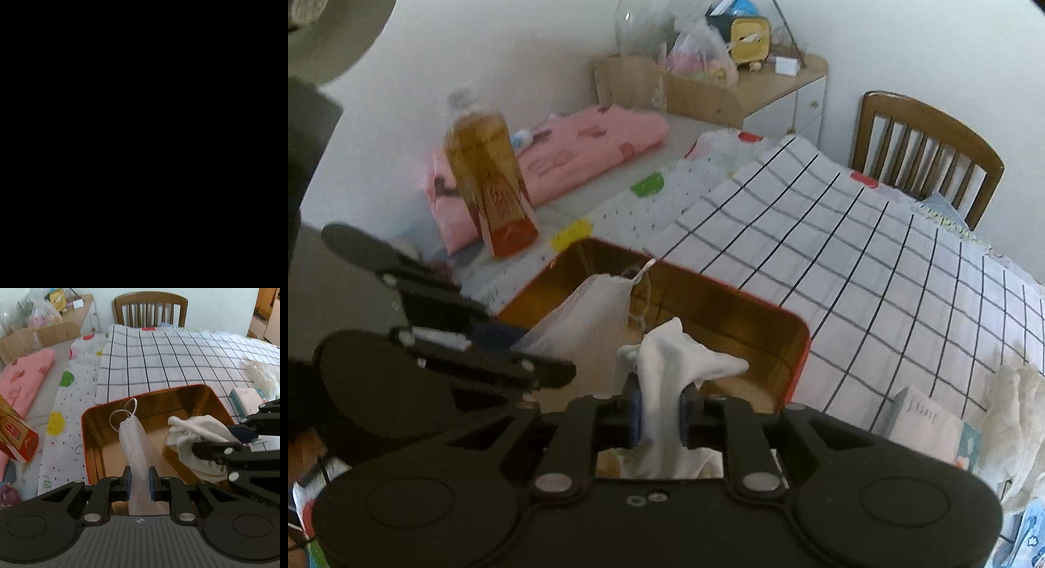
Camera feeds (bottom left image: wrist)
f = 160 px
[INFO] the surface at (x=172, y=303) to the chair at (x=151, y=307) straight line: 152 mm.
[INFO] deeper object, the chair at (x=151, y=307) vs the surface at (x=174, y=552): The chair at (x=151, y=307).
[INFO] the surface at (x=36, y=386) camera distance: 310 mm.
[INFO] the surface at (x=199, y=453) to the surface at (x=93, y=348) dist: 378 mm.
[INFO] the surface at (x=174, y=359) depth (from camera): 345 mm.
